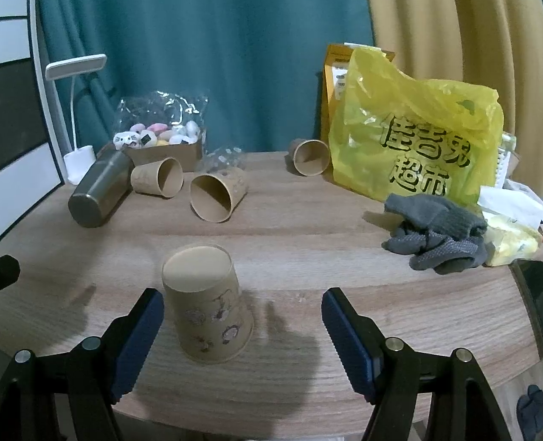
Input: Estimate, in the real 3D scene, the distance from the spot at pixel 396,97 to the spot at pixel 447,94. Spell it out.
Output: Nine centimetres
Input: Find the real distance, not the image one, between the spot at pixel 220,270 and the spot at pixel 405,113. Spell it out.
Output: Thirty-nine centimetres
Input: Measured from the camera, is the spot at pixel 396,97 farther than the spot at pixel 447,94? True or false?
Output: True
Input: distance camera the spot at pixel 236,350
Spell it out.
Output: Twenty centimetres
